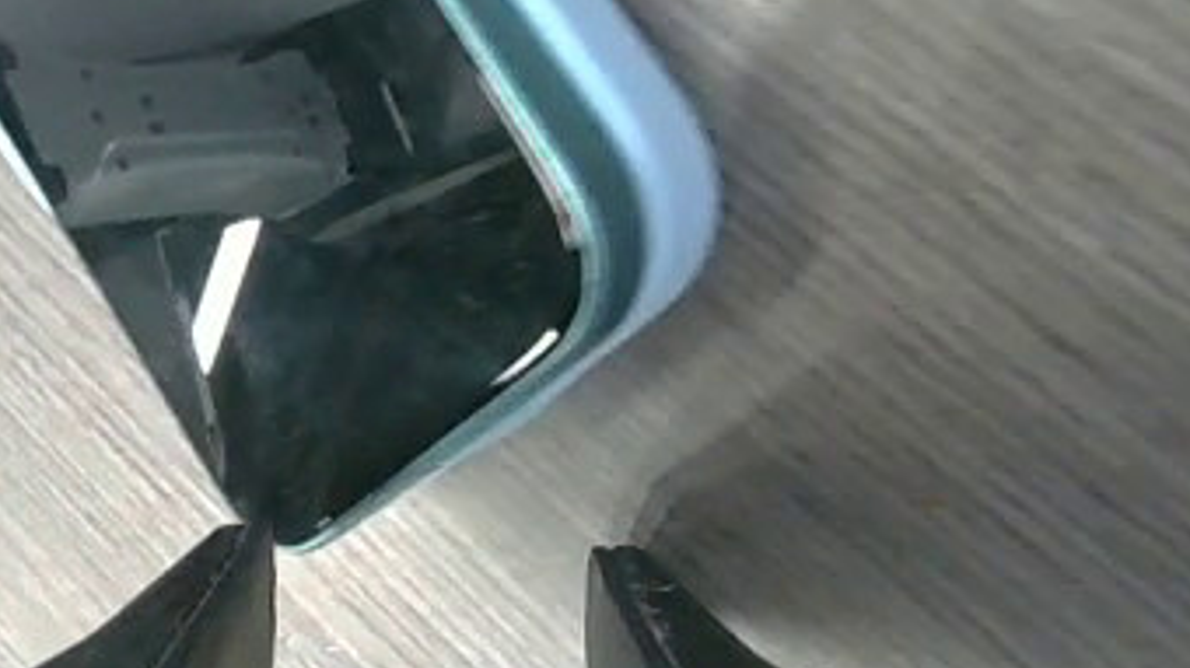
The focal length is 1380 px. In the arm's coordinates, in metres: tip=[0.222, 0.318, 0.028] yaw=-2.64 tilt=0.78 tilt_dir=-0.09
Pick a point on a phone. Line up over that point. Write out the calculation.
Phone: at (369, 162)
Where the gripper would land: (510, 514)
Error right in the picture: about -0.005 m
Error up in the picture: about 0.046 m
Picture right, in the arm's axes = (cos(yaw), sin(yaw)) = (cos(-2.64), sin(-2.64)) = (-0.877, -0.481)
Picture up, in the arm's axes = (-sin(yaw), cos(yaw)) = (0.481, -0.877)
Move = error right * picture right + error up * picture up = -0.005 * (-0.877, -0.481) + 0.046 * (0.481, -0.877) = (0.027, -0.038) m
New position = tip + move = (0.222, 0.318) + (0.027, -0.038) = (0.249, 0.280) m
Distance to move = sqrt(0.027^2 + (-0.038)^2) = 0.047 m
Lined up before the move (within 0.02 m)? 0.047 >= 0.02, so no
